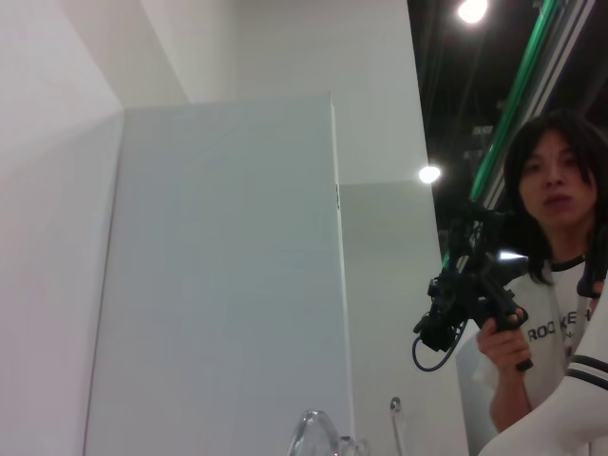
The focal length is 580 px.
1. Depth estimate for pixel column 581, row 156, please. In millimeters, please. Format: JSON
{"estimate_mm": 1046}
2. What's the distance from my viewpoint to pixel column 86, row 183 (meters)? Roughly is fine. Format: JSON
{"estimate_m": 0.90}
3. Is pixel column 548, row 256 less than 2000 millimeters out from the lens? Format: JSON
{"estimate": true}
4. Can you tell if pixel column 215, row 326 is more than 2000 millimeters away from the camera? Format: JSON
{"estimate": false}
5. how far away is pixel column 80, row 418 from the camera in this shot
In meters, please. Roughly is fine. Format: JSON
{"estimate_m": 0.82}
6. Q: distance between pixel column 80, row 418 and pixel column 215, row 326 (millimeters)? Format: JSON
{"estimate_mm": 224}
